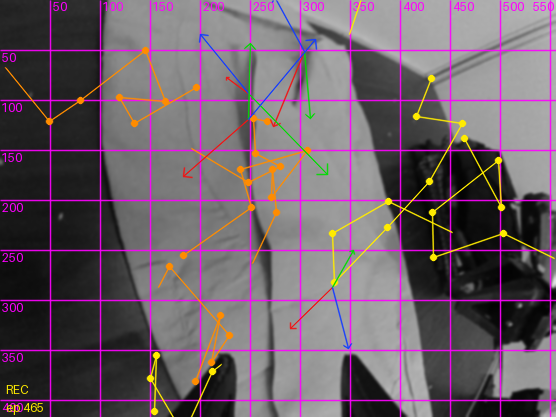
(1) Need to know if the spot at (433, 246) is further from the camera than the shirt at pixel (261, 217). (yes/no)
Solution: yes
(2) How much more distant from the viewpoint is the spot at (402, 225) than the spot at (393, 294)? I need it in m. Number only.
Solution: 0.05
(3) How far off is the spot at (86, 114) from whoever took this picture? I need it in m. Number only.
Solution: 0.15
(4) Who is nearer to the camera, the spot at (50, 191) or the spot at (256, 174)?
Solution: spot at (50, 191)
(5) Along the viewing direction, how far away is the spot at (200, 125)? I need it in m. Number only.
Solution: 0.18
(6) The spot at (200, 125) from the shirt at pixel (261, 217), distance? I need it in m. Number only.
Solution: 0.07
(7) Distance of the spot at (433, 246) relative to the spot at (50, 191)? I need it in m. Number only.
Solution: 0.43
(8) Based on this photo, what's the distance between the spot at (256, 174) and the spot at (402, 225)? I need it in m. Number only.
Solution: 0.22
